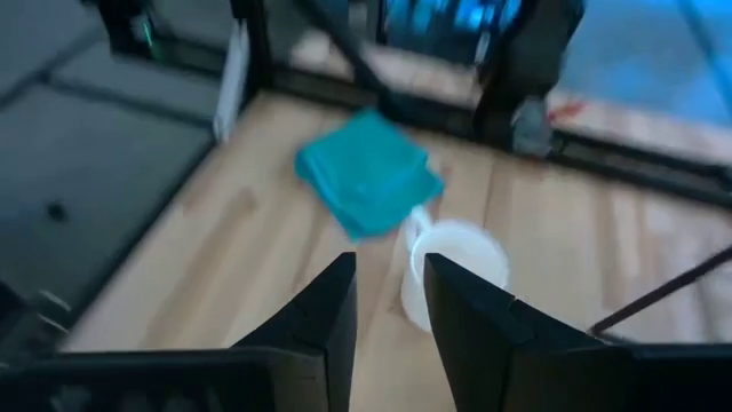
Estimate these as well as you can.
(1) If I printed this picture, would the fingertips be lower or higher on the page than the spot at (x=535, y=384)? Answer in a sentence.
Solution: In the picture, the fingertips appear higher than the spot at (x=535, y=384).
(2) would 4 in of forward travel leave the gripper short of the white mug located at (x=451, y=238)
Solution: Yes.
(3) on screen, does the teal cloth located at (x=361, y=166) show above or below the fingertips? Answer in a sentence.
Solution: In the frame, the teal cloth located at (x=361, y=166) is above the fingertips.
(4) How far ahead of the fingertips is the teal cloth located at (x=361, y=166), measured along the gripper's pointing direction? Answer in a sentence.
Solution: The gripper's remaining advance to be level with the teal cloth located at (x=361, y=166) is 15.0 in.
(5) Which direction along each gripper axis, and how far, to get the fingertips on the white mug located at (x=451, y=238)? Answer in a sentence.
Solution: Using the gripper's own axes, the move from the fingertips to the white mug located at (x=451, y=238) is 2.8 in to the right, 3.9 in down and 8.8 in forward.
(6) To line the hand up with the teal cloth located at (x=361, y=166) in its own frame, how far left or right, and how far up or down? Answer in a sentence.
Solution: To center the teal cloth located at (x=361, y=166) on the tool axis, the gripper moves 0.5 in to the left and 2.7 in down.
